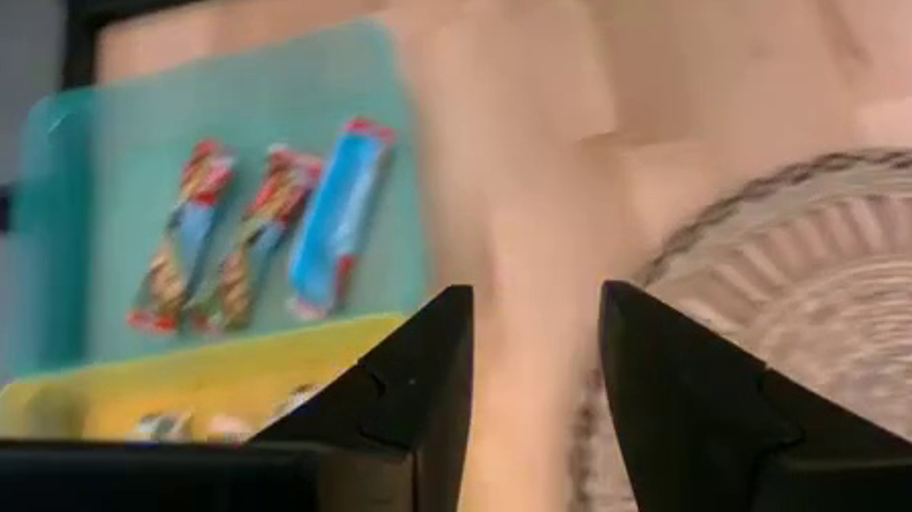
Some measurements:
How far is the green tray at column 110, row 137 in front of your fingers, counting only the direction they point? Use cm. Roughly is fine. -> 36 cm
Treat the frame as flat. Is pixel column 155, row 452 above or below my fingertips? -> below
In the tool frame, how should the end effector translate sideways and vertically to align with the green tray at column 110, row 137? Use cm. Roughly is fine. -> left by 26 cm, down by 6 cm
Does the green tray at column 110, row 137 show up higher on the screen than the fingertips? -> yes
